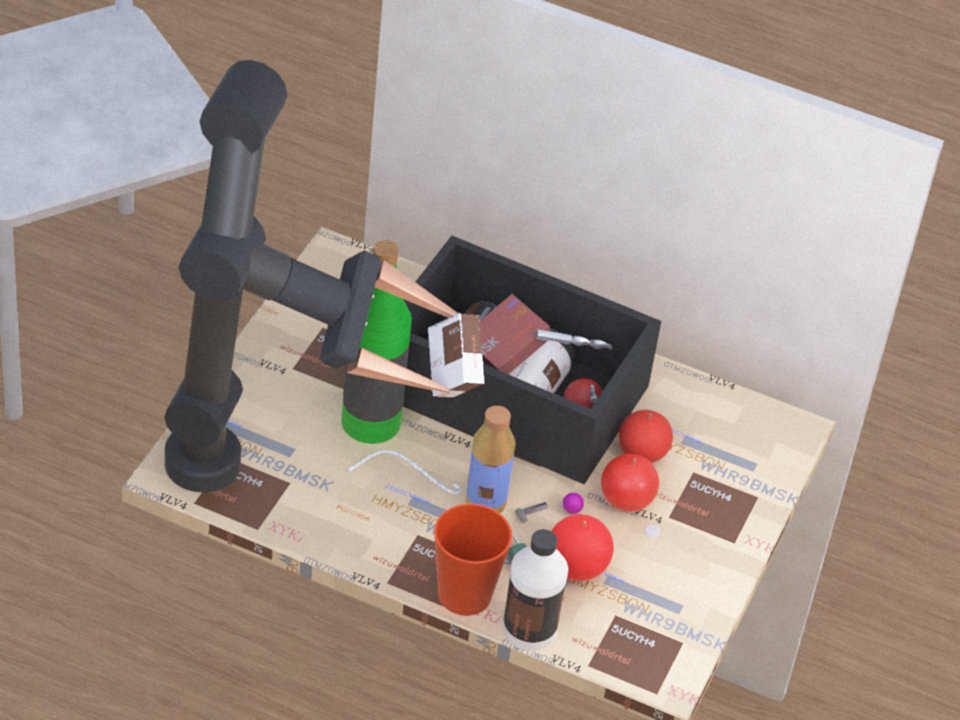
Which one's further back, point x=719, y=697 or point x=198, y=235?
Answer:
Point x=719, y=697
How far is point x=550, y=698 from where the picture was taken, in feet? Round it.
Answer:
13 feet
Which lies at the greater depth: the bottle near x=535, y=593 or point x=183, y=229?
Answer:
Point x=183, y=229
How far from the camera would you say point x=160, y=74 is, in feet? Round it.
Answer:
14 feet
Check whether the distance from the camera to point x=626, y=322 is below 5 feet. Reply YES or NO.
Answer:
NO
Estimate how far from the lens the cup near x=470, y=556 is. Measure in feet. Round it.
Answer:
10 feet
